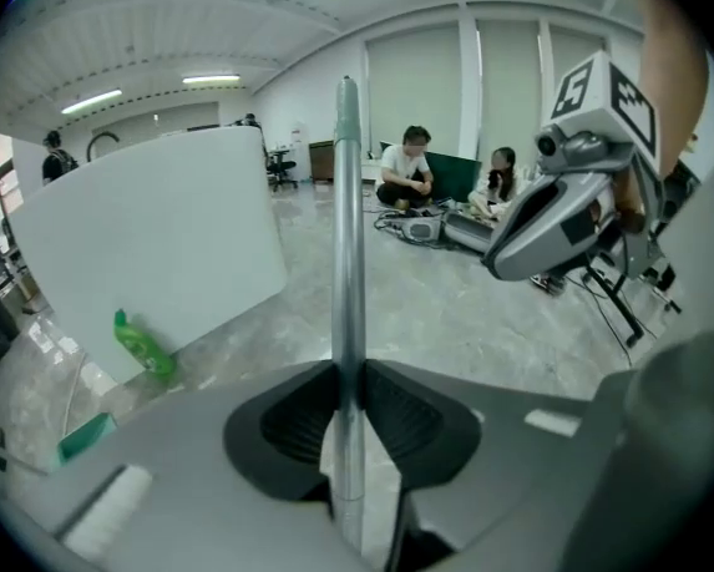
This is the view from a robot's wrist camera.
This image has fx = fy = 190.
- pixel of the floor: (383, 271)
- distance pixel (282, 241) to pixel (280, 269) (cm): 50
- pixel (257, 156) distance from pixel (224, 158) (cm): 10
